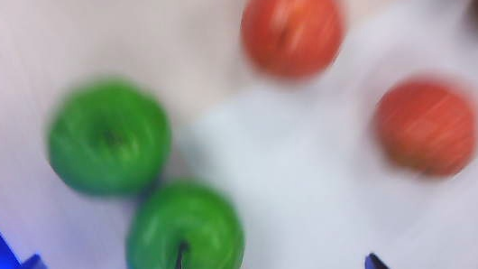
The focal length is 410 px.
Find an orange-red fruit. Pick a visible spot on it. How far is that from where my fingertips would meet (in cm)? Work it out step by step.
Where the fingertips would meet: at (205, 259), depth ≈ 9.6 cm
Orange-red fruit: at (425, 118), depth ≈ 28.3 cm
Ahead = object depth - fingertip depth = 28.3 - 9.6 = 18.7 cm
Right of the fingertips ≈ 13.4 cm
Down from the fingertips ≈ -2.4 cm
Straight-line distance = √(ahead² + right² + down²) = √(18.7² + 13.4² + (-2.4)²) = 23.1 cm
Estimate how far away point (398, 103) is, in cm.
29.9
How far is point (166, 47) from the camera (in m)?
0.336
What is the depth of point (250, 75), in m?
0.343
